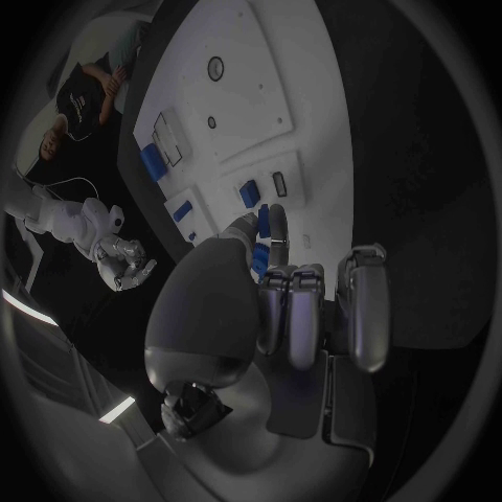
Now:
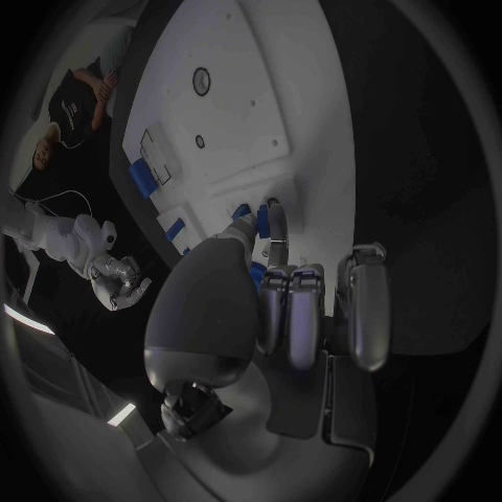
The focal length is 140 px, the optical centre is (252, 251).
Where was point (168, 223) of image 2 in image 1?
[176, 206]
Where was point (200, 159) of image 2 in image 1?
[210, 140]
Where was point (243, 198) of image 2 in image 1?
[250, 174]
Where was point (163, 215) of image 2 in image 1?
[171, 200]
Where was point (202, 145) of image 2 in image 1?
[213, 126]
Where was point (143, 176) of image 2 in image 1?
[154, 159]
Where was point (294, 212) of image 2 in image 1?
[297, 186]
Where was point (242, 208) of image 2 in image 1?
[248, 184]
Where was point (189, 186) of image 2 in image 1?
[199, 168]
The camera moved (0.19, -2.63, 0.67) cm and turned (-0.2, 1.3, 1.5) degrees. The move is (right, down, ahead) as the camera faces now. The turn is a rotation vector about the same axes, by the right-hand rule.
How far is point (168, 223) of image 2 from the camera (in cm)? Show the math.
In image 1: (176, 206)
Lens distortion: too large to triangulate
Depth by eye ≈ 27.5 cm
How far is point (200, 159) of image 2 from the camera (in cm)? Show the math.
In image 1: (210, 140)
Lens distortion: too large to triangulate
Depth by eye ≈ 14.2 cm
